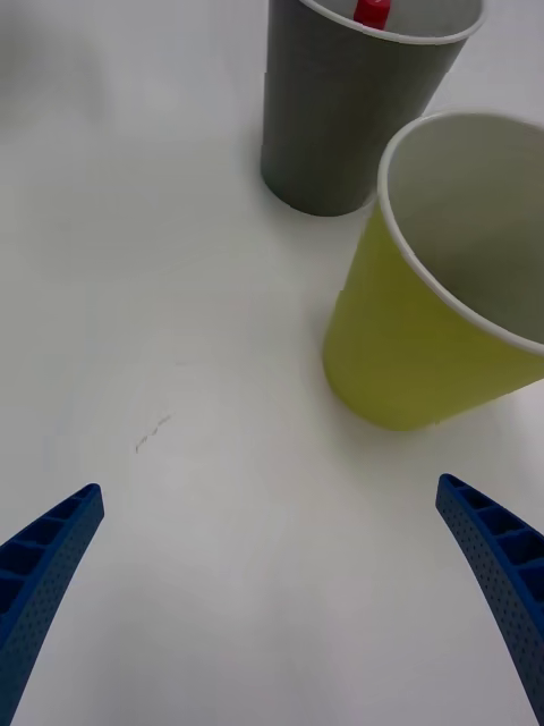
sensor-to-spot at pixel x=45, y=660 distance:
31.4 centimeters
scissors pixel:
Not in the image
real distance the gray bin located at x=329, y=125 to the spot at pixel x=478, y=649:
50.2 centimeters
